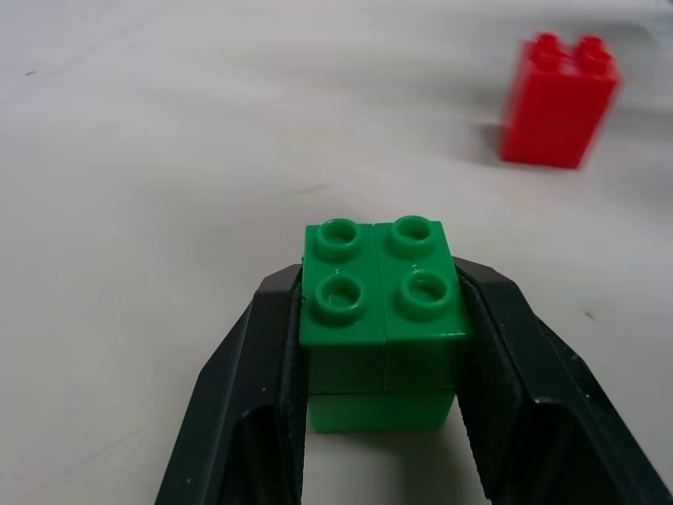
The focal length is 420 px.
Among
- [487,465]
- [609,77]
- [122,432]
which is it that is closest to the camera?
[487,465]

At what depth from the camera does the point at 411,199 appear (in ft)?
0.52

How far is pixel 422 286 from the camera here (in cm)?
7.9

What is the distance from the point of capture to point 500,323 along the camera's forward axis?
0.07 metres

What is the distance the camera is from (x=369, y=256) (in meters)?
0.09

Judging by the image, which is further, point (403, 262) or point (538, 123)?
point (538, 123)

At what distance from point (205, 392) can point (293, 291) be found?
0.080 feet

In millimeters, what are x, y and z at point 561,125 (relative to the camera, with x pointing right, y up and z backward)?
(85, 49, -155)

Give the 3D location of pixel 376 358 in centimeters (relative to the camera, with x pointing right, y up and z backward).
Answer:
(0.7, -1.9, -7.4)

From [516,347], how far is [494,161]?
0.428 ft

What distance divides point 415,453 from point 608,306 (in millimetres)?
76

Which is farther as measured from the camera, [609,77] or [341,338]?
[609,77]

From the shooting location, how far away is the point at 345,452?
0.287 feet

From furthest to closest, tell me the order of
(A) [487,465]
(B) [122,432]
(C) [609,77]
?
(C) [609,77] > (B) [122,432] > (A) [487,465]

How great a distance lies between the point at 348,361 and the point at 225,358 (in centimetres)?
2.2

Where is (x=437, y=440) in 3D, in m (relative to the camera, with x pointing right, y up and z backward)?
(0.022, -0.040, -0.088)

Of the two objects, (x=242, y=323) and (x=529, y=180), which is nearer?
(x=242, y=323)

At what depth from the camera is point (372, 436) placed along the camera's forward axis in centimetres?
9.0

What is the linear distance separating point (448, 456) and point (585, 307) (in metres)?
0.07

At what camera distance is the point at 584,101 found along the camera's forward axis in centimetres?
14.8

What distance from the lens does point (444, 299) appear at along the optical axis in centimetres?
7.3

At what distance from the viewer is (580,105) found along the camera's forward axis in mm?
149
